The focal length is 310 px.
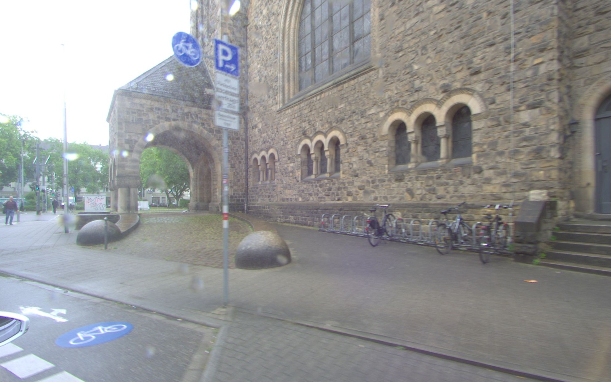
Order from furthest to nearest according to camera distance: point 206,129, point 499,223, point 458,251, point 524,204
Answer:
point 206,129, point 458,251, point 499,223, point 524,204

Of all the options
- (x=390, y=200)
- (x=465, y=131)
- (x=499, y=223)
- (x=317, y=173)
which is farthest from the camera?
(x=317, y=173)

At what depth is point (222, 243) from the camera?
9815 millimetres

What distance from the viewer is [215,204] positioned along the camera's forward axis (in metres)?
19.6

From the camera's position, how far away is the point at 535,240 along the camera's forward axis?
6071 mm

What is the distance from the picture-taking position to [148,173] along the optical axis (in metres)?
65.7

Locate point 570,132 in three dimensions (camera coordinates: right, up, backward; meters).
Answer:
(6.08, 1.42, -7.19)

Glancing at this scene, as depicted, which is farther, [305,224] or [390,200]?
[305,224]

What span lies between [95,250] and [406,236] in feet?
30.5

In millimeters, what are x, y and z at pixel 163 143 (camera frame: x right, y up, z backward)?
(-10323, 3728, -22706)

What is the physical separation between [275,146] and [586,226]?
1333 centimetres

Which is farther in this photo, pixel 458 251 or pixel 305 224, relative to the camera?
pixel 305 224

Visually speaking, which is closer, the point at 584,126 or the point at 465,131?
the point at 584,126

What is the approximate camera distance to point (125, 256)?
322 inches

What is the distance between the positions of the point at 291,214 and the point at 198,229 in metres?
4.54

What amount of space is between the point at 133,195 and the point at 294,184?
853cm

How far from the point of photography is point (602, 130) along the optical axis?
720 centimetres

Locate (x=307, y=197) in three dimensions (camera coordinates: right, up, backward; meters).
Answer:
(0.08, -0.02, -14.54)

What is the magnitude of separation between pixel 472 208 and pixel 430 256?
2003mm

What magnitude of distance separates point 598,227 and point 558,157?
1.76 meters

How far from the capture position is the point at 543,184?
702 centimetres

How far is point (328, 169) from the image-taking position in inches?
529

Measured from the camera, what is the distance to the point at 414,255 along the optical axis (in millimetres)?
7461
